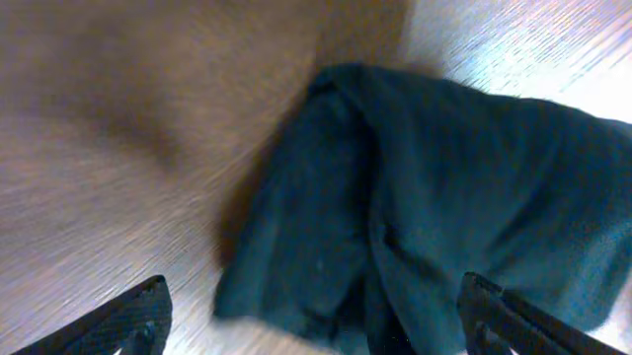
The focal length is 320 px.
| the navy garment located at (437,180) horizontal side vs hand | right |
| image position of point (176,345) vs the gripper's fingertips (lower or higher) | lower |
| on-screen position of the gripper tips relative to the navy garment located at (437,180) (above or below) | below |
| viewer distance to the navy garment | 143 millimetres |
